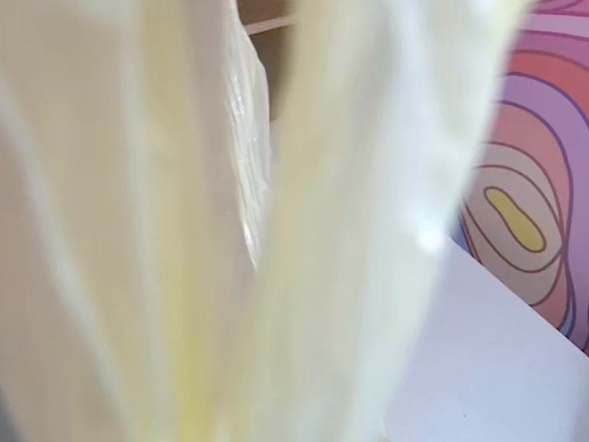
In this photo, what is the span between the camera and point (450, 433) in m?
0.527

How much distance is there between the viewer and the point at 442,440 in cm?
51.7

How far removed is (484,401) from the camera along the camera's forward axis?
57.7 cm

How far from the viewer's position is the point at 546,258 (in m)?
0.761

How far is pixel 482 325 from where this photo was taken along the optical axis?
0.653 meters
